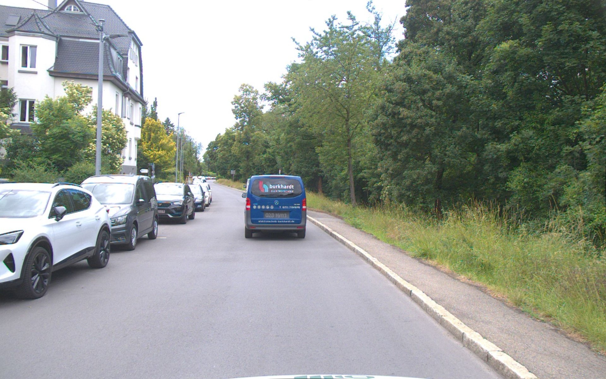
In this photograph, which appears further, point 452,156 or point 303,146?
point 303,146

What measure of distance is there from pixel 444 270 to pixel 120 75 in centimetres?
3933

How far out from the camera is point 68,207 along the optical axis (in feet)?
26.1

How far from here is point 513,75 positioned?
18.0 m

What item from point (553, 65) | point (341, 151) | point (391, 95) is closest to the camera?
point (553, 65)

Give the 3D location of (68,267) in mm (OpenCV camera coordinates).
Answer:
(-3539, 1147, 7539)

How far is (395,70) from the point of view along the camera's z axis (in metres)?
21.1

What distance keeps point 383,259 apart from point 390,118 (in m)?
12.9

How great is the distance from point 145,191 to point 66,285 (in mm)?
8065

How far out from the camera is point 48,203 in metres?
7.34

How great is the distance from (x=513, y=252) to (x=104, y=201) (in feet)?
24.9

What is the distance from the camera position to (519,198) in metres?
17.3

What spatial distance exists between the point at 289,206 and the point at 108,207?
18.6ft

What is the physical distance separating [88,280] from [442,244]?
7.15 metres

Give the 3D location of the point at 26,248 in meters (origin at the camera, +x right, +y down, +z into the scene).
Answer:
(-3.66, 0.76, 6.61)

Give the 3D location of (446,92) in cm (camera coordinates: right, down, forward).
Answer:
(542, -352, 1998)

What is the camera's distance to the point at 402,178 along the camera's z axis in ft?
71.0

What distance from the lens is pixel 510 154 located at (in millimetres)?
18106

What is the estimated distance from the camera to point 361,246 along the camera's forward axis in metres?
11.8

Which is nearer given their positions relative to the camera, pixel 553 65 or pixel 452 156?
pixel 553 65

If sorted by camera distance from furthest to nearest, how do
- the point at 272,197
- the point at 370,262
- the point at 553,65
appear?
the point at 553,65
the point at 272,197
the point at 370,262

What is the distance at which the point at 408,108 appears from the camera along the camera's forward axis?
817 inches

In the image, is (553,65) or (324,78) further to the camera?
(324,78)
